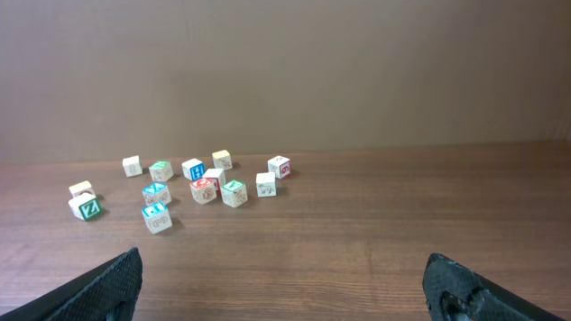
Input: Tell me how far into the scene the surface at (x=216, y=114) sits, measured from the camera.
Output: The camera is 61.0 centimeters from the surface at (x=216, y=114).
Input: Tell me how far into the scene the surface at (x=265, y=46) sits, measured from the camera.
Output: The camera is 54.1 centimeters from the surface at (x=265, y=46).
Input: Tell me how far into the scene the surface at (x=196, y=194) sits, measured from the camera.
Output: The camera is 47.5 centimeters from the surface at (x=196, y=194).
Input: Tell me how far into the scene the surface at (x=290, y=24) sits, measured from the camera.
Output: The camera is 52.1 centimeters from the surface at (x=290, y=24).
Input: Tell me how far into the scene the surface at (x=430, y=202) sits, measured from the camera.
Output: The camera is 43.0 centimeters from the surface at (x=430, y=202).
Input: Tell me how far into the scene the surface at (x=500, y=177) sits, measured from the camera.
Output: The camera is 47.6 centimeters from the surface at (x=500, y=177).
